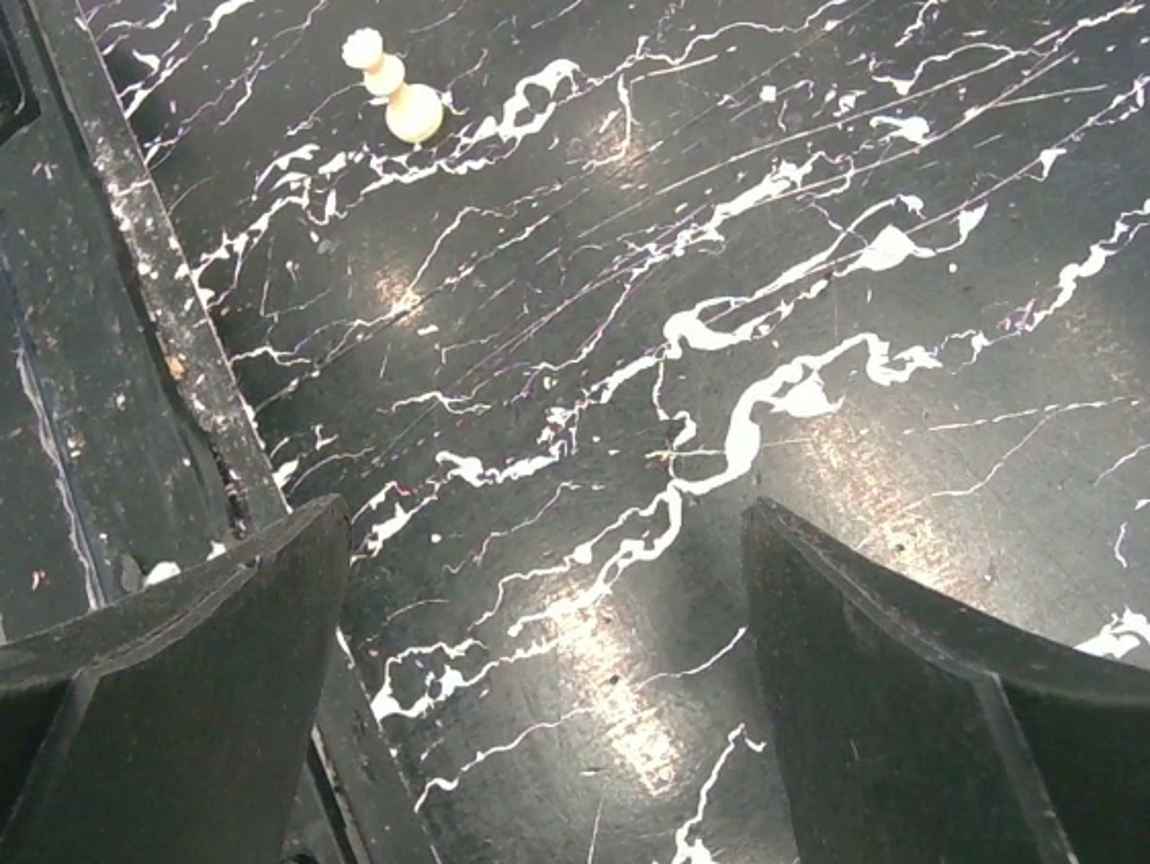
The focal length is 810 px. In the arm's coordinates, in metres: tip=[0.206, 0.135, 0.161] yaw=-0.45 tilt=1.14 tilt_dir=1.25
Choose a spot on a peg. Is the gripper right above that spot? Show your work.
Peg: pixel (389, 84)
Going straight down, the gripper lands at: (661, 570)
Error right in the image ≈ -0.098 m
Error up in the image ≈ 0.195 m
Image right, in the arm's axes = (cos(yaw), sin(yaw)) = (cos(-0.45), sin(-0.45)) = (0.900, -0.435)
Image up, in the arm's axes = (-sin(yaw), cos(yaw)) = (0.435, 0.900)
Move = error right × image right + error up × image up = -0.098 × (0.900, -0.435) + 0.195 × (0.435, 0.900) = (-0.003, 0.218) m
Target = tip + move = (0.206, 0.135) + (-0.003, 0.218) = (0.203, 0.353) m
Length of the move = √((-0.003)² + 0.218²) = 0.218 m
Lined up (within 0.02 m)? 0.218 ≥ 0.02, so no
